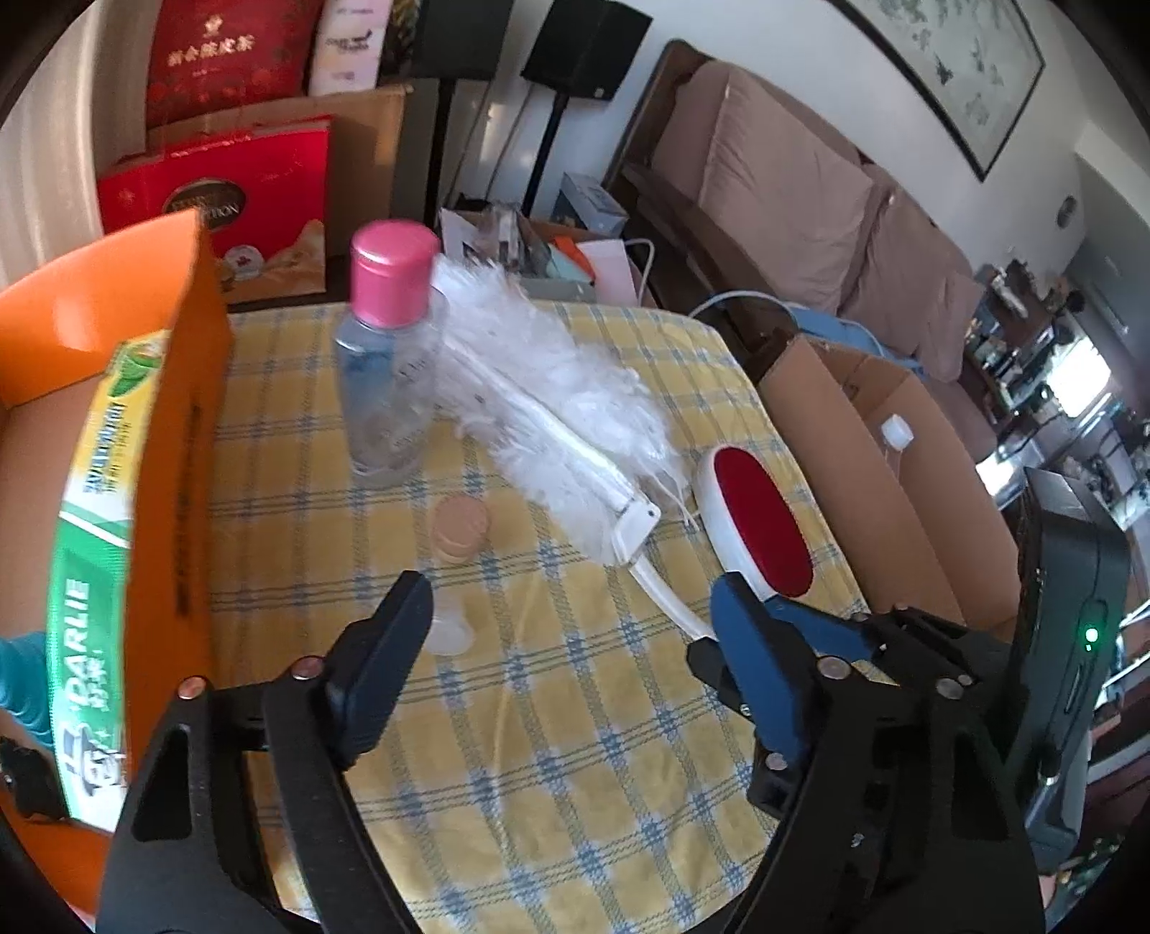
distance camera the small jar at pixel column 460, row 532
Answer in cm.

17.0 cm

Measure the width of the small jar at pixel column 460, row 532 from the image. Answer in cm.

2.4 cm

